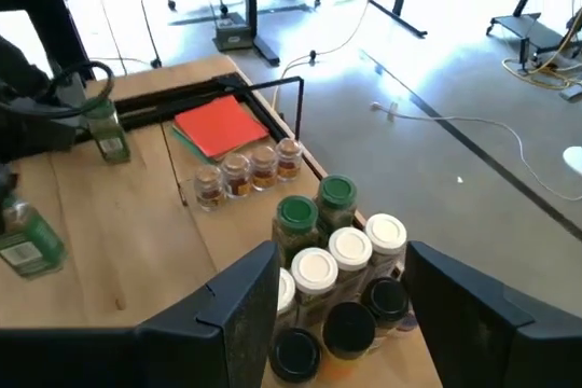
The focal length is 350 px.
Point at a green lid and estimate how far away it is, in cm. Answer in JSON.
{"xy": [337, 188], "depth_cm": 40.1}
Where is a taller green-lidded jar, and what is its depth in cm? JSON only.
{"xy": [294, 222], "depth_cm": 36.5}
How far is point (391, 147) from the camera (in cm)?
194.9
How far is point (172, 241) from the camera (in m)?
0.506
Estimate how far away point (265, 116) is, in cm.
69.1
